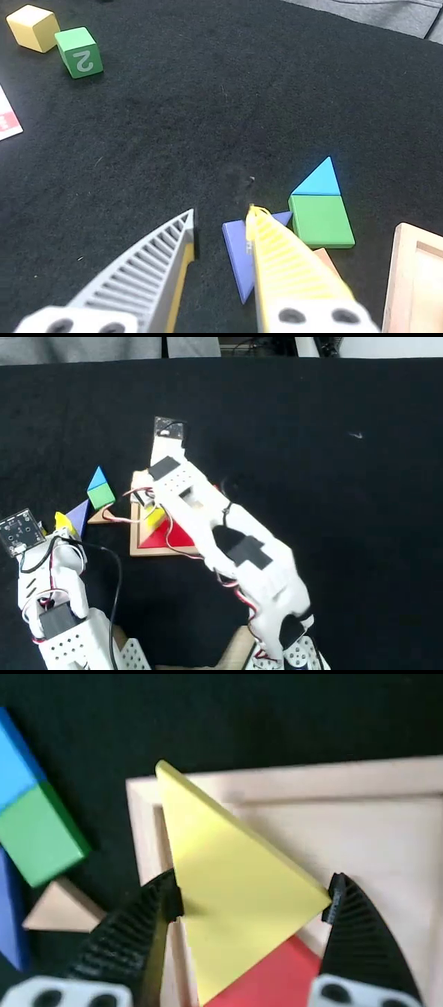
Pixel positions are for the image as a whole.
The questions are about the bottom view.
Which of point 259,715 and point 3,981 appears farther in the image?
point 3,981

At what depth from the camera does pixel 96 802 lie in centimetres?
15.0

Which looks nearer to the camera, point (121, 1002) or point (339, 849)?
point (121, 1002)

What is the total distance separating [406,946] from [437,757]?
7.1 centimetres

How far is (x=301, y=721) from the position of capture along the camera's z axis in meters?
0.12

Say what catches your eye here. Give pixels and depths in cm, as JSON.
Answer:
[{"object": "wooden tray", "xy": [296, 783], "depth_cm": 12.4}, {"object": "yellow triangle", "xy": [228, 885], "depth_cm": 11.9}, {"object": "red triangle", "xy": [263, 989], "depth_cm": 15.1}]

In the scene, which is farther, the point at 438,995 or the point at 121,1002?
the point at 438,995

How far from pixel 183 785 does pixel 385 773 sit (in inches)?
2.69

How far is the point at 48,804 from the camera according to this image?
0.479ft

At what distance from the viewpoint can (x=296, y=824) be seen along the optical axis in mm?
131

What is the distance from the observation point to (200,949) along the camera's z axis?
13.2 cm

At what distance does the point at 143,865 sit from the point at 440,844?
11.5 centimetres

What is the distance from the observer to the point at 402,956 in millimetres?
88

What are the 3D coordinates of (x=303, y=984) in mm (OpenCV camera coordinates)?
(34, 60, 144)

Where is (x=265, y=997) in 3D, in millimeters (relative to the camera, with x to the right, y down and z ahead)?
(19, 69, 152)

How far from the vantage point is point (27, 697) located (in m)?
0.14

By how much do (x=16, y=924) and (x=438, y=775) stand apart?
0.20 m

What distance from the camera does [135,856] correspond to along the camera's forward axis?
0.15m
